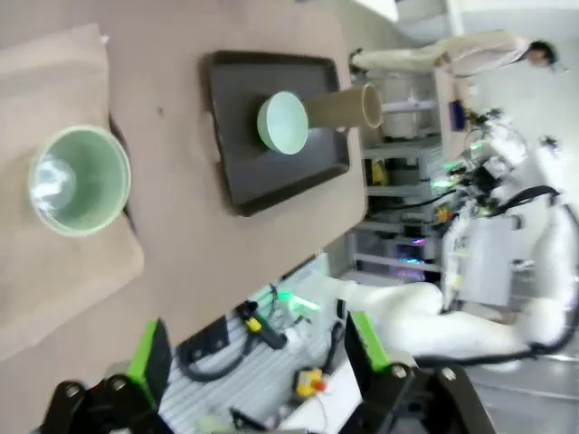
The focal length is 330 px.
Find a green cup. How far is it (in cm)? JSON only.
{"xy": [79, 176], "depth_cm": 32.5}
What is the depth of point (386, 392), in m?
0.086
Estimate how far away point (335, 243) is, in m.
2.503
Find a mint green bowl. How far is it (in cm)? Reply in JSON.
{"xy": [282, 117], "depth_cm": 57.3}
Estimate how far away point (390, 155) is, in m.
2.121
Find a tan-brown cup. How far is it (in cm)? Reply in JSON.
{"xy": [356, 106], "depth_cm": 56.9}
